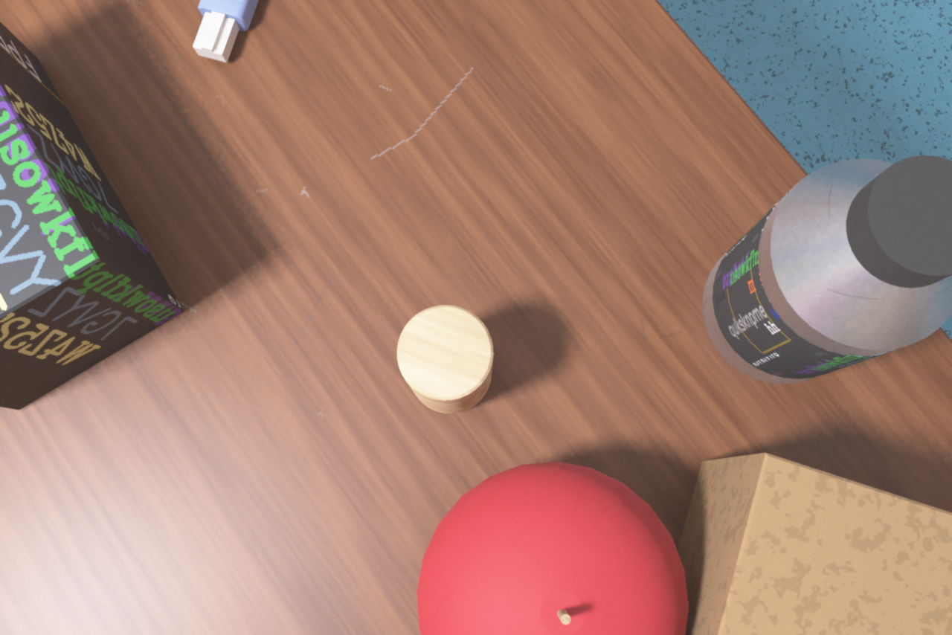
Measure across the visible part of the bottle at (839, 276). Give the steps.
True size ≈ 5.3 cm
Edges: (805, 176), (867, 359)
Size in pixels = √((867 − 805)² + (359 − 176)²) = 193 px
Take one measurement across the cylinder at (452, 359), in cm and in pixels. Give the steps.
True size ≈ 2.9 cm
Edges: (397, 359), (492, 359)
Size in pixels = 492 − 397 = 95 px
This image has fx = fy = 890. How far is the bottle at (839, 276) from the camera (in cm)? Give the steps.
Distance = focal length × true size ÷ size in pixels = 890 × 5.3 ÷ 193 = 24.4 cm
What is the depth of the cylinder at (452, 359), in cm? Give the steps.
Distance = focal length × true size ÷ size in pixels = 890 × 2.9 ÷ 95 = 27.2 cm
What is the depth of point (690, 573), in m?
0.280
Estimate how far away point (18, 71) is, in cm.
29.7
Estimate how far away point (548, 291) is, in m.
0.325
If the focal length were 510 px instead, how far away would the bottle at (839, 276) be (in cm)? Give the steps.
Distance = focal length × true size ÷ size in pixels = 510 × 5.3 ÷ 193 = 14.0 cm
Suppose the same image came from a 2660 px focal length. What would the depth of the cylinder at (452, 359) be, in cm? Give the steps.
Distance = focal length × true size ÷ size in pixels = 2660 × 2.9 ÷ 95 = 81.2 cm
